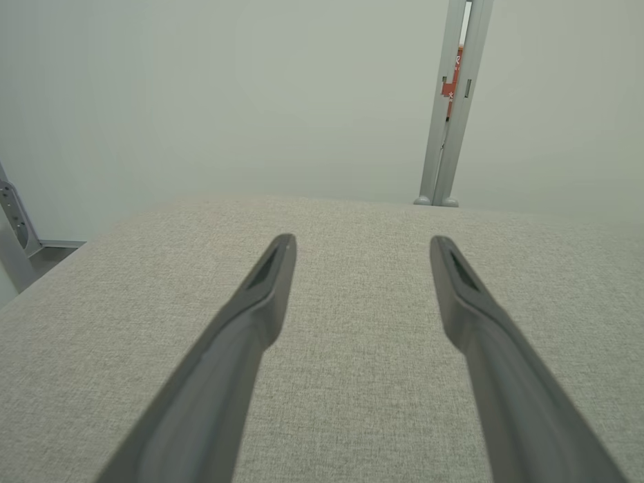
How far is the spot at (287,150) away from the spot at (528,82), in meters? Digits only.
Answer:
0.509
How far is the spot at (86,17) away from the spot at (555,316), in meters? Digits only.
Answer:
0.874
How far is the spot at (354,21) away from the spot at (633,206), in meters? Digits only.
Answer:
0.762
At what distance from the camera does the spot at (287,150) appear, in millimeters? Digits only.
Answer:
737
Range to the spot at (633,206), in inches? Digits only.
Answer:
28.4
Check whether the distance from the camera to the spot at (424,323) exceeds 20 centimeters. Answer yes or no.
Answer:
Yes
